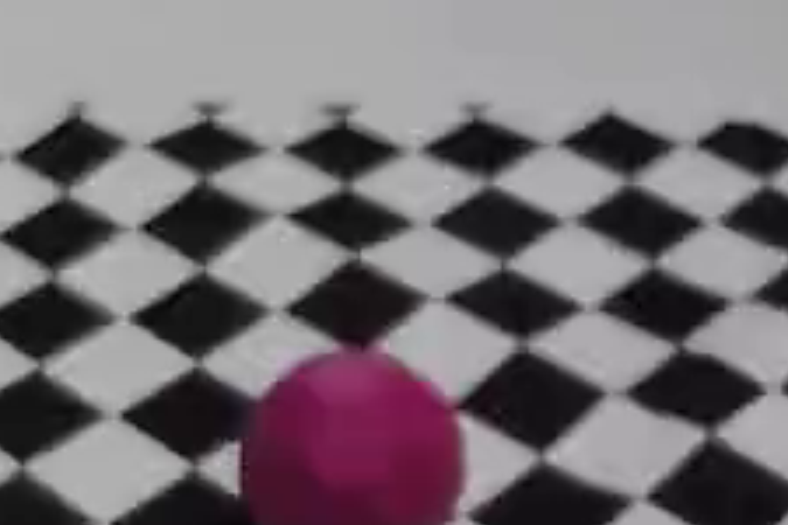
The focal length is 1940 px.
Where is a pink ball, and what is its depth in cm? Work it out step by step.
Position in the image: (351, 453)
Opposite edges: (243, 465), (460, 465)
Size in pixels = 460 - 243 = 217 px
True size: about 3.2 cm
Depth = focal length * true size / size in pixels = 1940 * 3.2 / 217 = 28.6 cm
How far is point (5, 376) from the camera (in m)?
0.33
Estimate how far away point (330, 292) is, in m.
0.35
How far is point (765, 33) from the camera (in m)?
0.44
